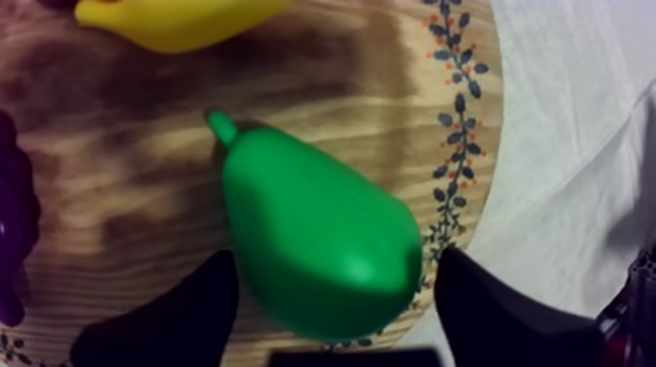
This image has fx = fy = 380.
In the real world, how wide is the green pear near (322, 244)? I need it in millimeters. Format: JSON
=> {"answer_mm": 75}
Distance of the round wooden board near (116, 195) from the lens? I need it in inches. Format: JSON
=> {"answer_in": 5.7}
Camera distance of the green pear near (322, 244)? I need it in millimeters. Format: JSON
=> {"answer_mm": 111}
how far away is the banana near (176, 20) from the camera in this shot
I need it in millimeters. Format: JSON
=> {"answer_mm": 108}
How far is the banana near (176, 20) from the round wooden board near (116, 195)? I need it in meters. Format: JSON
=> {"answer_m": 0.081}
